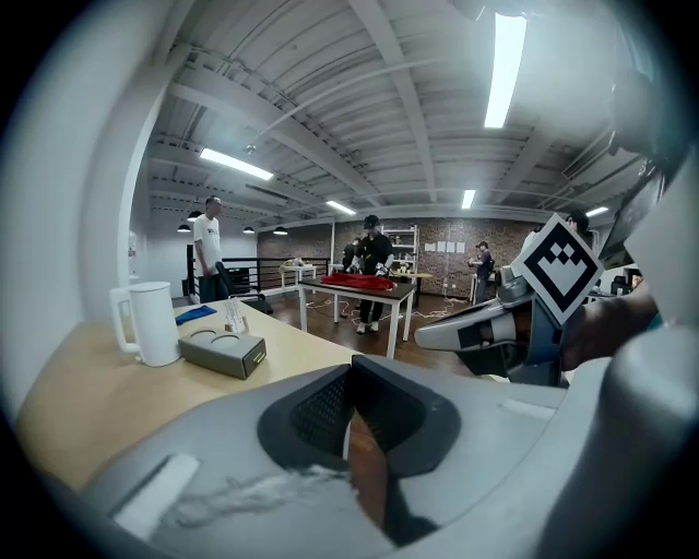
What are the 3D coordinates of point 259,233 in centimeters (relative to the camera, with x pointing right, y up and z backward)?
(-333.0, 154.0, -537.4)

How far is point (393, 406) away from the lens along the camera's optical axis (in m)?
0.07

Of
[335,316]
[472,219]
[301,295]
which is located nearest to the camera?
[301,295]

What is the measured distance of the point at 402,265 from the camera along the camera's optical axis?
3.63m

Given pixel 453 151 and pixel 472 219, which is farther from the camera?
pixel 472 219

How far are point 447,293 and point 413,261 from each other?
1.41m

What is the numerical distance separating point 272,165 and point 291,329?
3682 millimetres

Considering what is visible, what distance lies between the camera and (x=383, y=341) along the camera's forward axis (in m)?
2.01

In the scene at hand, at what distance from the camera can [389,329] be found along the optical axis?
2.38m

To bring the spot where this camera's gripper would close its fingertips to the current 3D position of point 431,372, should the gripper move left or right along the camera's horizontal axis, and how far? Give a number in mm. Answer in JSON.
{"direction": "right", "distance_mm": 34}

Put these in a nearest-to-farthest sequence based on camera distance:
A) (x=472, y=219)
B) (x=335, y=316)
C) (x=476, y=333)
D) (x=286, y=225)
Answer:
(x=476, y=333)
(x=335, y=316)
(x=472, y=219)
(x=286, y=225)

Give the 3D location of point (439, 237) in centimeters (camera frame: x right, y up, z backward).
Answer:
(252.3, 110.3, -434.0)

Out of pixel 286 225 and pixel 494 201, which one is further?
pixel 286 225

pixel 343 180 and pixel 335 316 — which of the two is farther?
pixel 343 180

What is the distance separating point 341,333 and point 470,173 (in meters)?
3.88

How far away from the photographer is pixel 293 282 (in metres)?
4.84

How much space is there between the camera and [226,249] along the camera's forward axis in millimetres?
4683

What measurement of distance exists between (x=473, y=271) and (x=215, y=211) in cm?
560.6

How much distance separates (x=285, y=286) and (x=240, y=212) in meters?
3.14

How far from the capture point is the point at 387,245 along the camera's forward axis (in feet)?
6.93

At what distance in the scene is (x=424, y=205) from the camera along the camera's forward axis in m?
4.25

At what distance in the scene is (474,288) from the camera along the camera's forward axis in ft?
12.81

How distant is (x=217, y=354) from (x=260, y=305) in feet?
5.24

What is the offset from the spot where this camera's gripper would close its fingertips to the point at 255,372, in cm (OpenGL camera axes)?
(-25.8, -19.9, -24.3)

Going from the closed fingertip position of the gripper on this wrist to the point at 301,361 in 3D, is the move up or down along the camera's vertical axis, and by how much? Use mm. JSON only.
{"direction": "down", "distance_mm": 196}

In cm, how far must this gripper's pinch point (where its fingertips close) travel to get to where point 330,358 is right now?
40.9

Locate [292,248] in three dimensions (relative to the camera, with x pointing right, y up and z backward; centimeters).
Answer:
(-218.6, 100.5, -577.8)
